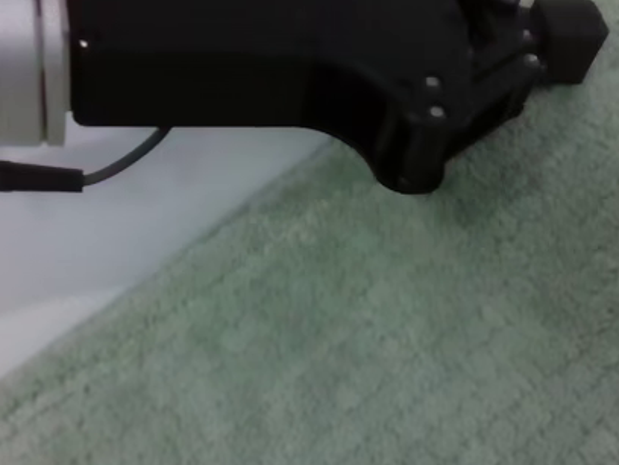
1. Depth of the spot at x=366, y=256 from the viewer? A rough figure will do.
Its depth is about 26cm.
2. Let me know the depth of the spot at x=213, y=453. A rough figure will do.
Its depth is about 24cm.
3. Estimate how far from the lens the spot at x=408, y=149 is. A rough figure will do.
The depth is 22cm.
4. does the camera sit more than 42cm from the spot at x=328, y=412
no
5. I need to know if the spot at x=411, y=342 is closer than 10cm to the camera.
no
